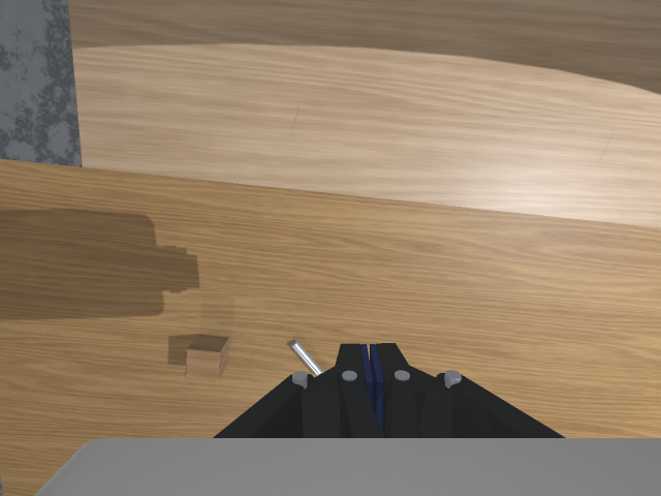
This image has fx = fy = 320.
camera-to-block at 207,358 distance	9.2 inches.
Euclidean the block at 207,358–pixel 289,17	9.4 inches.
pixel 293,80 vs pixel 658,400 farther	Pixel 658,400.
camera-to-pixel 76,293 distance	9.8 inches.
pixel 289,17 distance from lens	8.3 inches.
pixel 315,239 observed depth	9.5 inches.
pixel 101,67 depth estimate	8.5 inches.
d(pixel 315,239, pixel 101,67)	7.2 inches.
